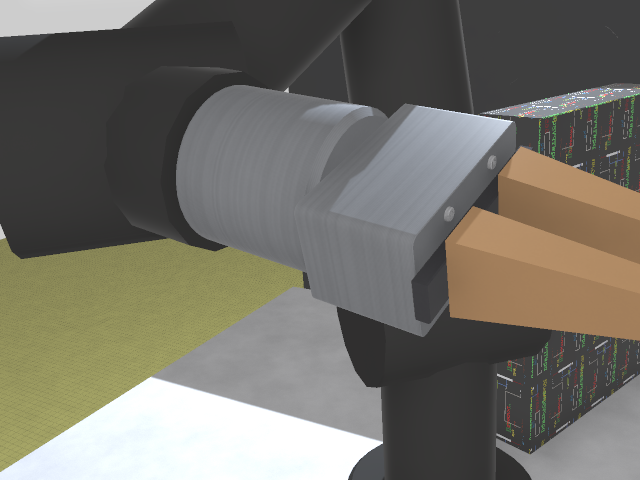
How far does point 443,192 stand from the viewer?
23.7 centimetres

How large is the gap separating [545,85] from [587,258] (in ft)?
2.091

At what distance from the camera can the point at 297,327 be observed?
2.920 feet

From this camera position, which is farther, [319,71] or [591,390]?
[319,71]

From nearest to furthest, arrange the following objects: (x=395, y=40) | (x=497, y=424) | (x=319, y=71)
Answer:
(x=395, y=40) < (x=497, y=424) < (x=319, y=71)

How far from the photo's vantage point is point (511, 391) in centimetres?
61.0

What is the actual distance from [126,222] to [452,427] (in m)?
0.263

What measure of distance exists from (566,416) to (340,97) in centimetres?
50.1

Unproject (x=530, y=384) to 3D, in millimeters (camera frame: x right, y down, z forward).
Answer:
(175, 120, 592)

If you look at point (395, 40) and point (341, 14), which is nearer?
point (341, 14)

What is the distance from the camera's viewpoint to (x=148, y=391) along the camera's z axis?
760 mm

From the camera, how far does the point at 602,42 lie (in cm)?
75.9

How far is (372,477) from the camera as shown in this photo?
21.29 inches

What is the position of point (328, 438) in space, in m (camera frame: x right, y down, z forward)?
(0.008, 0.183, 0.655)

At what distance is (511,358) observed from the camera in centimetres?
47.2

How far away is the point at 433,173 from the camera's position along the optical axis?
247mm

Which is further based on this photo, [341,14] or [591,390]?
[591,390]

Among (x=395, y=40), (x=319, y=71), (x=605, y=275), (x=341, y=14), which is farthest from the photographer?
(x=319, y=71)

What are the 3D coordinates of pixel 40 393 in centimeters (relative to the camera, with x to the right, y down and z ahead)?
(-106.8, 58.6, 271.3)

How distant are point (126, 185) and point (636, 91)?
1.634ft

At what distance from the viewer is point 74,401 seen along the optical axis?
8.657 feet

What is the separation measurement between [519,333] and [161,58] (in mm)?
276

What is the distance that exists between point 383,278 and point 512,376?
40.7 centimetres
